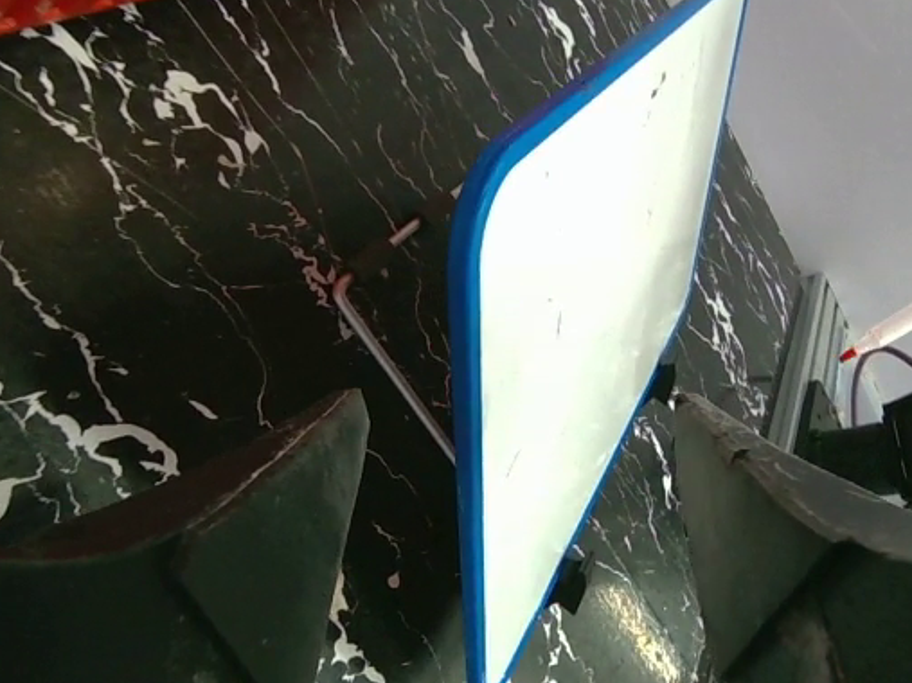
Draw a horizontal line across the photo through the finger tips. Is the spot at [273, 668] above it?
no
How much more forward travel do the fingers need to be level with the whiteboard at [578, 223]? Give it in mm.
63 mm
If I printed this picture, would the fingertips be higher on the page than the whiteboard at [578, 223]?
no
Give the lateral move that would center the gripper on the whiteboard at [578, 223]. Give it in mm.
right: 17 mm
